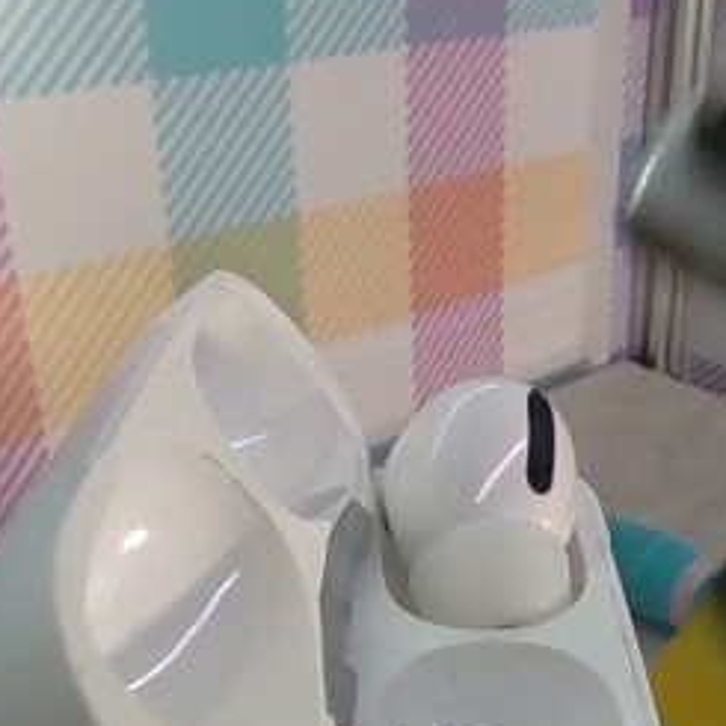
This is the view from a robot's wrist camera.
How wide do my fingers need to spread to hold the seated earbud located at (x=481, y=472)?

That'd be about 0.6 inches.

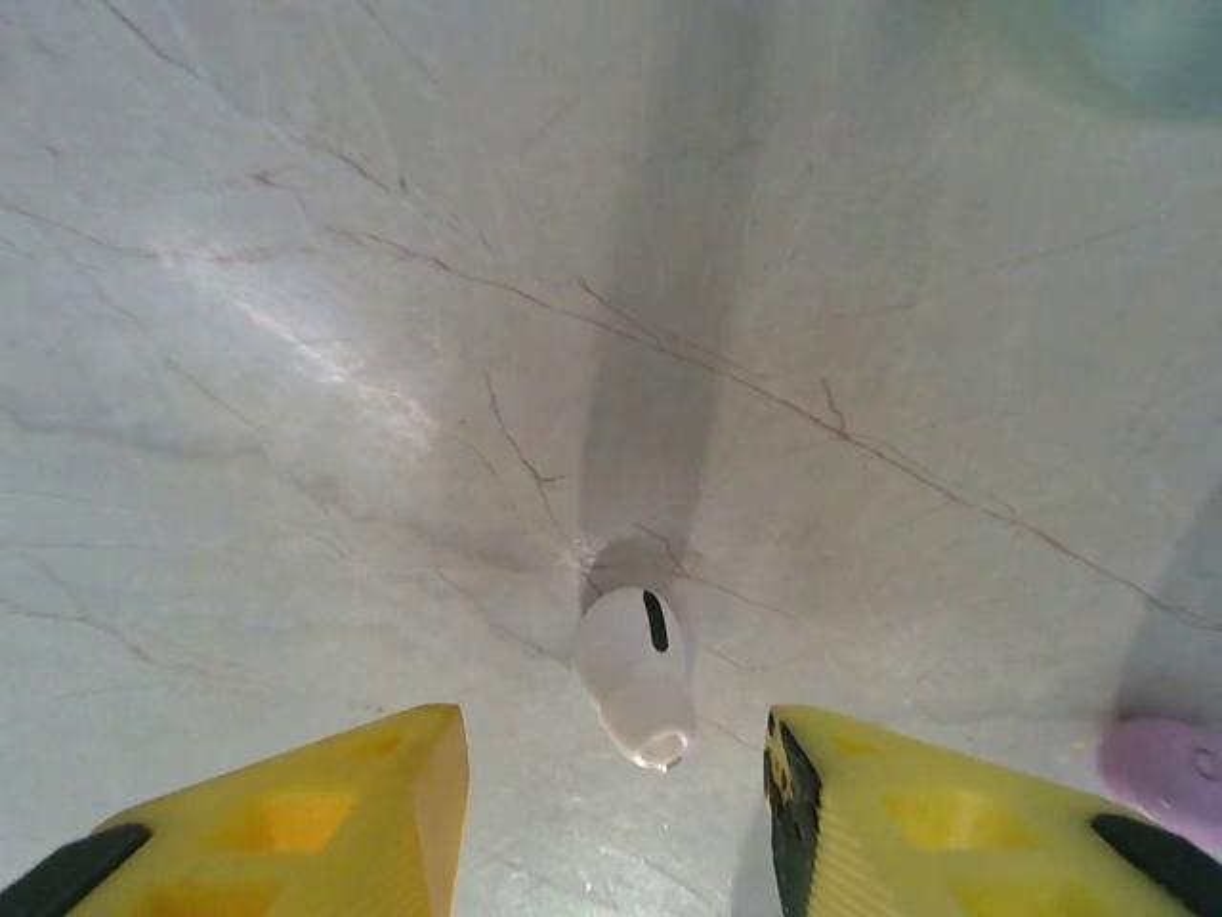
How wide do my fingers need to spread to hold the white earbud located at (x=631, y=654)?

That'd be about 0.5 inches.

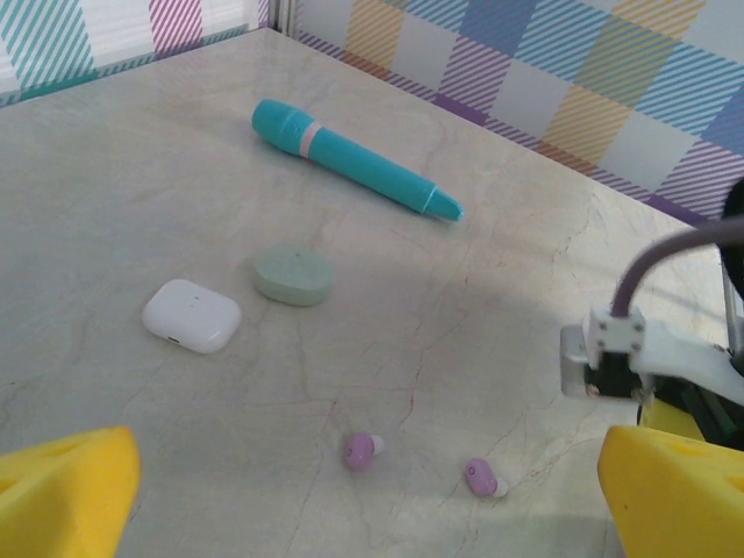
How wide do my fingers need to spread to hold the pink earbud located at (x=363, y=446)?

That'd be about 0.9 inches.

